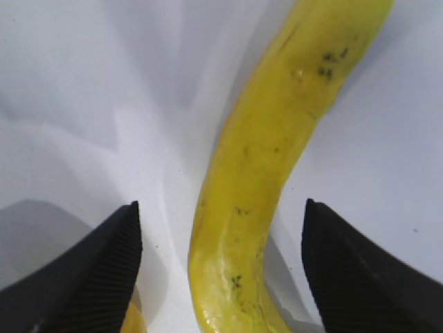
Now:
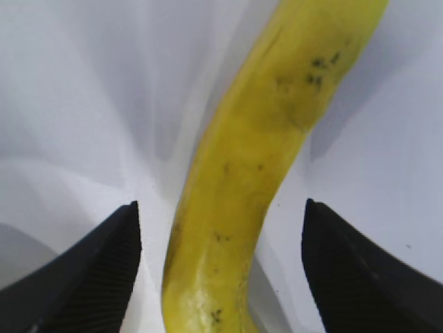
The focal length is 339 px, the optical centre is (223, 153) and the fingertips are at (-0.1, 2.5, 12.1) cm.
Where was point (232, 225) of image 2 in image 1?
[251, 201]
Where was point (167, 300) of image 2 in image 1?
[193, 266]
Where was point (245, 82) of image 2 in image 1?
[264, 73]
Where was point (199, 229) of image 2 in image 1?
[222, 204]
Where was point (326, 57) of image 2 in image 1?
[336, 51]
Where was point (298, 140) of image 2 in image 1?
[310, 126]
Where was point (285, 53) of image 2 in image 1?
[299, 48]
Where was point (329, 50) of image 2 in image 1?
[338, 45]
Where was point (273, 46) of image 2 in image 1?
[289, 42]
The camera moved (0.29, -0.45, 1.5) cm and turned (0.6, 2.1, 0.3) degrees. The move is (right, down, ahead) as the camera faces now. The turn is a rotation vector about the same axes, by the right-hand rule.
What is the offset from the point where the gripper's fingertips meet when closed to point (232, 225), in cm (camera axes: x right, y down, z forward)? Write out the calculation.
Match in image 1: (251, 201)
Lens distortion: small
Without the rotation = (251, 201) rotated by (-0.6, -2.1, -0.3) degrees = (239, 204)
Shift in y = 204 - 225 = -21 px
Pixels from centre = 204 - 153 = 51 px
Depth = (focal length * move down - pixels from centre * move ahead) / shift = (339 * (-0.45) - 51 * 1.5) / (-21) = (-152.55 - 76.5) / (-21) = -229.05 / (-21) = 10.9 cm
Right of the camera = (x - centre x) * depth / focal length = (232 - 223) * 10.9 / 339 = 0.3 cm
Down from the camera = (y - centre y) * depth / focal length = (225 - 153) * 10.9 / 339 = 2.3 cm
From the fingertips = (right, down, depth) - fingertips = (0.3, 2.3, 10.9) - (-0.1, 2.5, 12.1) = (0.4, -0.2, -1.2) cm
If I closed now, would that point be between the fingertips? yes
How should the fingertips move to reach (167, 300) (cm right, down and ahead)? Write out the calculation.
Match in image 1: (193, 266)
Lens distortion: small
Without the rotation = (193, 266) rotated by (-0.6, -2.1, -0.3) degrees = (181, 271)
Shift in y = 271 - 300 = -29 px
Pixels from centre = 271 - 153 = 118 px
Depth = (focal length * move down - pixels from centre * move ahead) / shift = (339 * (-0.45) - 118 * 1.5) / (-29) = (-152.55 - 177) / (-29) = -329.55 / (-29) = 11.4 cm
Right of the camera = (x - centre x) * depth / focal length = (167 - 223) * 11.4 / 339 = -1.9 cm
Down from the camera = (y - centre y) * depth / focal length = (300 - 153) * 11.4 / 339 = 4.9 cm
From the fingertips = (right, down, depth) - fingertips = (-1.9, 4.9, 11.4) - (-0.1, 2.5, 12.1) = (-1.8, 2.4, -0.7) cm
If I closed now, would that point be between the fingertips? no
